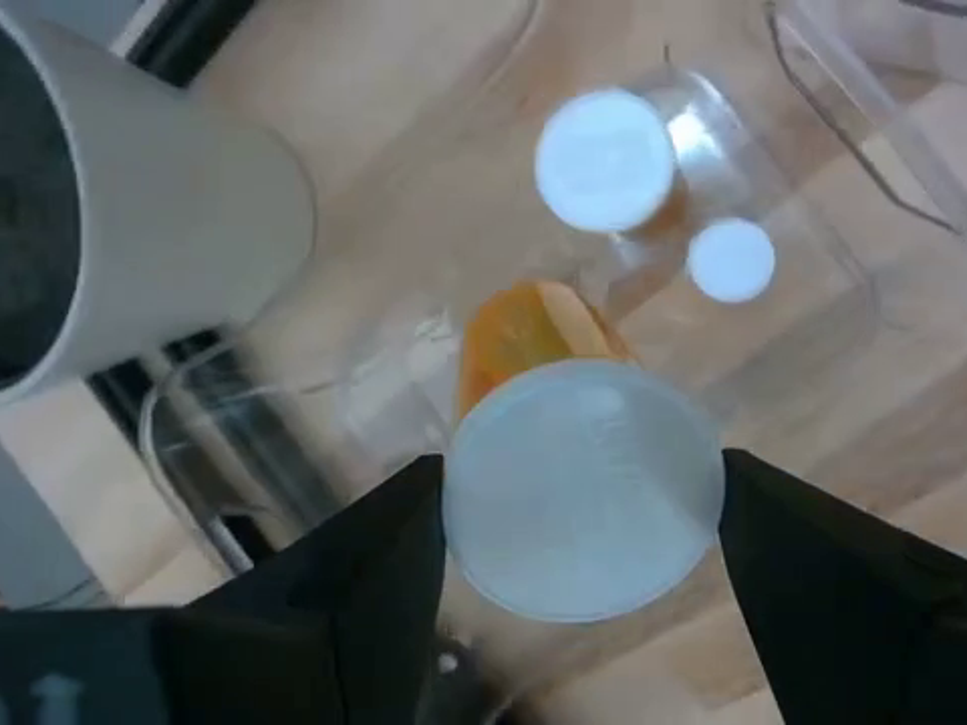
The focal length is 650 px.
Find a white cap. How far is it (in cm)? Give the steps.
Location: (571, 494)
Edge pixels: (584, 361), (584, 623)
Size in pixels = 623 - 361 = 262 px
Real size ≈ 4.5 cm
Distance from the camera = focal length × real size / size in pixels = 650 × 4.5 / 262 = 11.2 cm
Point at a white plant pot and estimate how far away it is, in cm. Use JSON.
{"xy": [49, 202], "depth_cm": 20.4}
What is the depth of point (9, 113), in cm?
20.0
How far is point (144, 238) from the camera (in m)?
0.212
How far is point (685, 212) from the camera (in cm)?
27.3
